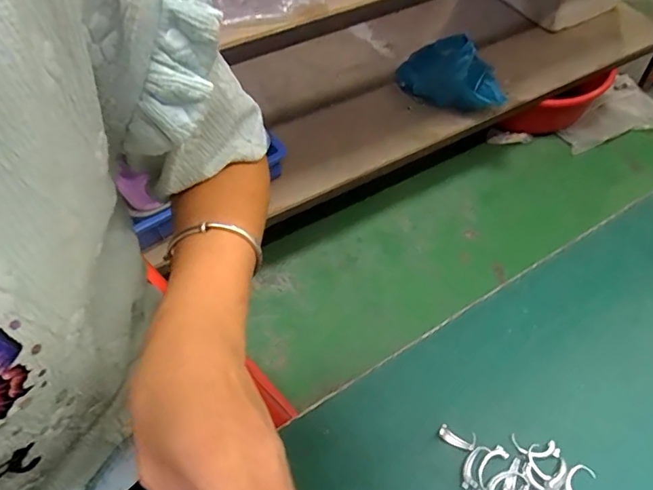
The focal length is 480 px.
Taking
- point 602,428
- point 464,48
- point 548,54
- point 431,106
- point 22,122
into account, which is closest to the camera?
point 22,122

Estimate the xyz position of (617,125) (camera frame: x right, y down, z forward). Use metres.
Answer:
(0.839, -0.345, 1.305)

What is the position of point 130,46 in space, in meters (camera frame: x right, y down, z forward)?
(-0.090, -0.092, 0.231)

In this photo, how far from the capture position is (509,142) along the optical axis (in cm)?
132.9

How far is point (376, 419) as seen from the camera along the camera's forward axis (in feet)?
0.869

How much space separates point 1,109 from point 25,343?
0.090 metres

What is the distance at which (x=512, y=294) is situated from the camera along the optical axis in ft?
0.998

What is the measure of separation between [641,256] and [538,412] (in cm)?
14.3

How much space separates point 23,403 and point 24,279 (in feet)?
0.193

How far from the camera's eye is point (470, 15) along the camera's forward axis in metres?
1.427

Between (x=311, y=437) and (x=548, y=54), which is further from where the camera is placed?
(x=548, y=54)

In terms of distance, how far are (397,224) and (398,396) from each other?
3.228ft

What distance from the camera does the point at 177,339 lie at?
242 mm

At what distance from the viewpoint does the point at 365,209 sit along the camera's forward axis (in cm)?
126.2

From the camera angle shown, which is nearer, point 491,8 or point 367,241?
point 367,241

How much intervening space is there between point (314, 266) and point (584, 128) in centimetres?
85.9

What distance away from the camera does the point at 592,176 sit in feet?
3.981

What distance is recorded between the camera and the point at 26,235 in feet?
0.642

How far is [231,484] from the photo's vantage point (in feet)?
0.619

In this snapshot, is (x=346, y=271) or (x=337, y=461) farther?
(x=346, y=271)

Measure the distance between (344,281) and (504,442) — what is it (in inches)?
35.92

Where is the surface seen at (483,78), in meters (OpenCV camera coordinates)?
(0.357, -0.378, 1.054)

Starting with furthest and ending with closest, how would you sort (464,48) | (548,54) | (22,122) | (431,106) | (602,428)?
(548,54), (431,106), (464,48), (602,428), (22,122)
